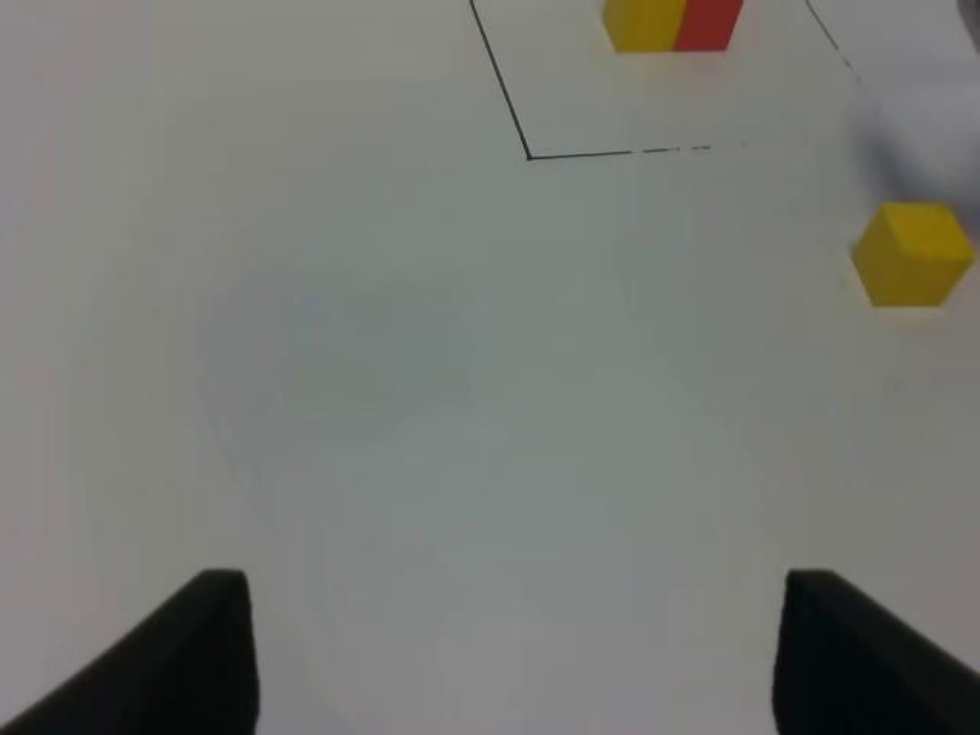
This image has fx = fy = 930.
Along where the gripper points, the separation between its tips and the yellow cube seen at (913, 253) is 33.0 cm.
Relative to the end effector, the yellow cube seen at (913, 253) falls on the right.
